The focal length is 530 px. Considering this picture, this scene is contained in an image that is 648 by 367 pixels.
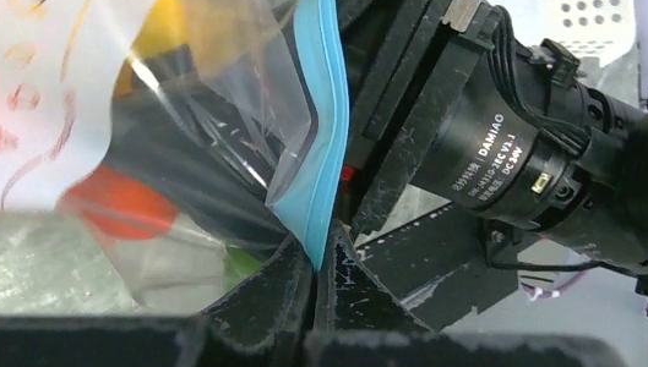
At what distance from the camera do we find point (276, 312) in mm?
83

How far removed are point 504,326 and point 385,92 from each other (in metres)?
0.481

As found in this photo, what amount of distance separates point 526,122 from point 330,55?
2.70 inches

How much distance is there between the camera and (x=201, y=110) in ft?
0.508

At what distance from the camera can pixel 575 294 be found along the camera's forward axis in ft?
2.047

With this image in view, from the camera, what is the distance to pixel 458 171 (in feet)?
0.538

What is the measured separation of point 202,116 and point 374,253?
11.70 inches

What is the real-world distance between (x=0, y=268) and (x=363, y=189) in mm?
227

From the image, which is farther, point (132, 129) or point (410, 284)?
point (410, 284)

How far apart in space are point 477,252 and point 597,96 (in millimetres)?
350

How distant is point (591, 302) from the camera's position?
64.8 cm

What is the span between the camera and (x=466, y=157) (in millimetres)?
160

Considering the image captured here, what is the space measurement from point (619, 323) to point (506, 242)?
1.059ft

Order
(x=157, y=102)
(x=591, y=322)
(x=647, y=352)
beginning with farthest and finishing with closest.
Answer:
(x=647, y=352), (x=591, y=322), (x=157, y=102)

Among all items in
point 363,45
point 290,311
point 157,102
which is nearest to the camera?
point 290,311

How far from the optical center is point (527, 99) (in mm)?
158

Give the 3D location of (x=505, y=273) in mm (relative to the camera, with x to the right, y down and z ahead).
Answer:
(185, 91, 533)

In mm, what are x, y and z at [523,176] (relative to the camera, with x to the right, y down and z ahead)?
(63, -2, 163)

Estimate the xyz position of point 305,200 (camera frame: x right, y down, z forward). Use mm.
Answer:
(-4, 4, 128)

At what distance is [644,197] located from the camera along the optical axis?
14.5cm

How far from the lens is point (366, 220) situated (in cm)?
16.2

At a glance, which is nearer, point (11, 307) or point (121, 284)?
point (11, 307)

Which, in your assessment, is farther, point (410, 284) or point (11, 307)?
point (410, 284)
